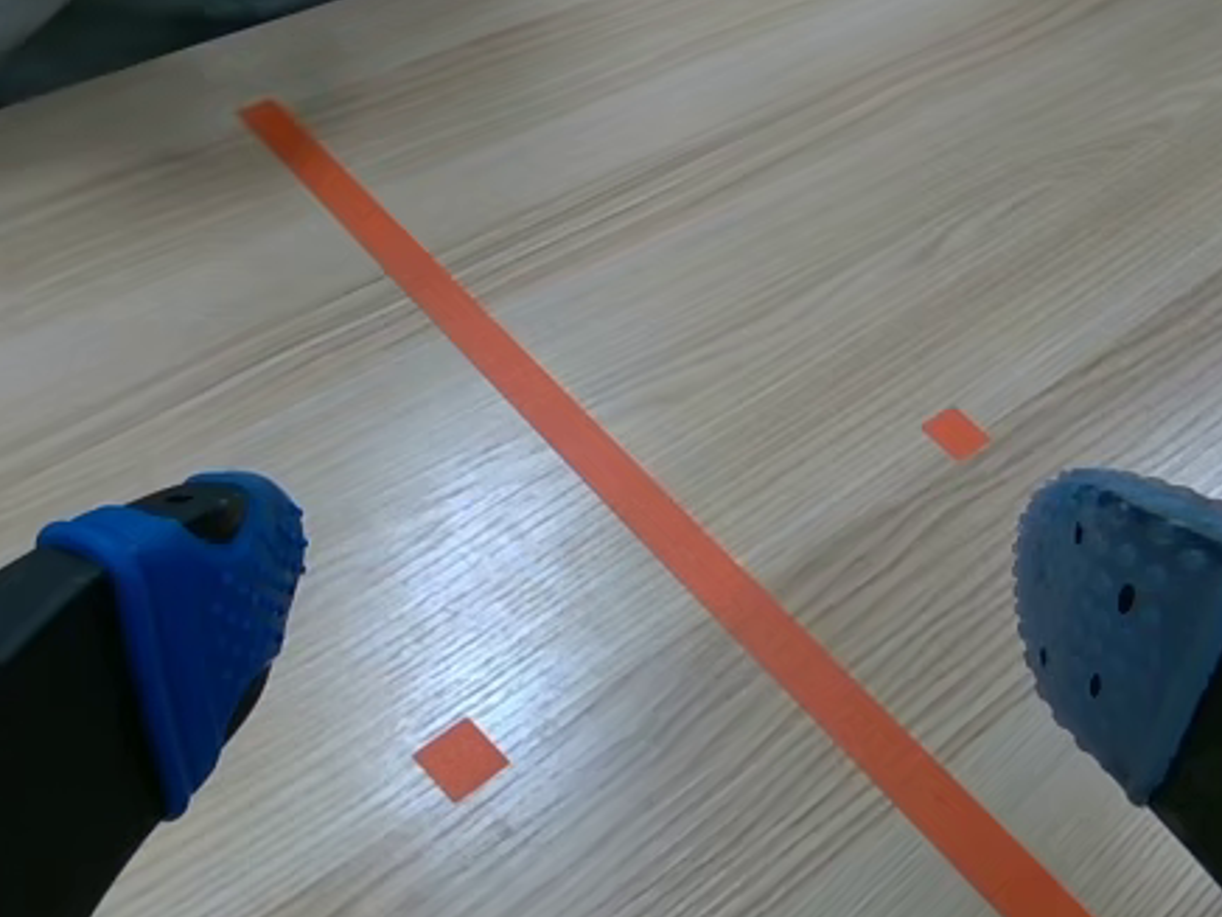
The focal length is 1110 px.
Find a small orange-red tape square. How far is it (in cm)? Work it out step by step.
Pixel: (461, 761)
Edge pixels: (435, 780), (487, 738)
Size in the image = √((487 - 435)² + (780 - 738)²) = 67 px
Real size ≈ 1.9 cm
Depth = focal length · real size / size in the image = 1110 · 1.9 / 67 = 31.5 cm
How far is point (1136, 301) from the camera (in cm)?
44.0
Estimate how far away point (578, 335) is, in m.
0.421
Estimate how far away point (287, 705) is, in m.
0.325
